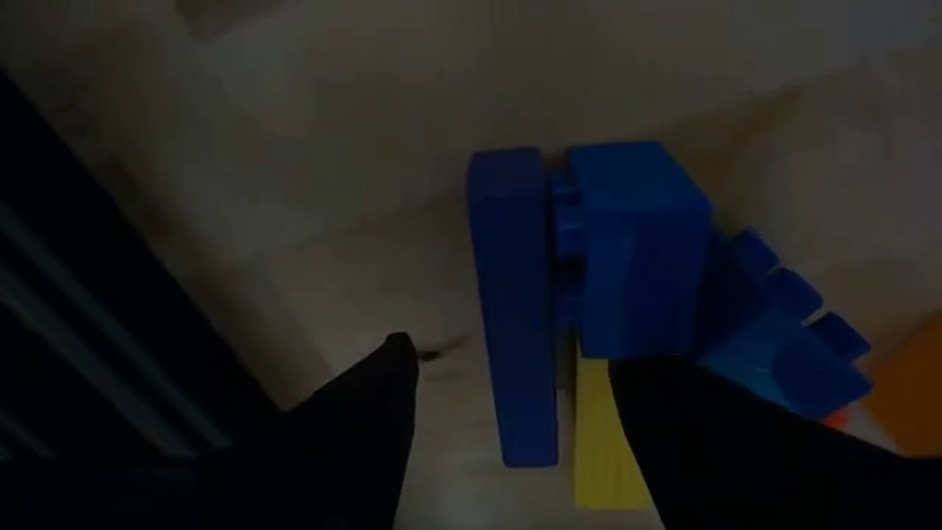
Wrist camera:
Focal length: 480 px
Which of the yellow block at (610, 483) or the long blue block at (508, 189) sits with a smaller gap to the image's lower border? Return JSON. -> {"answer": "the yellow block"}
Leaving out the nearer of the yellow block at (610, 483) and the long blue block at (508, 189) to the camera, is the long blue block at (508, 189) the one left? Return JSON. -> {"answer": "no"}
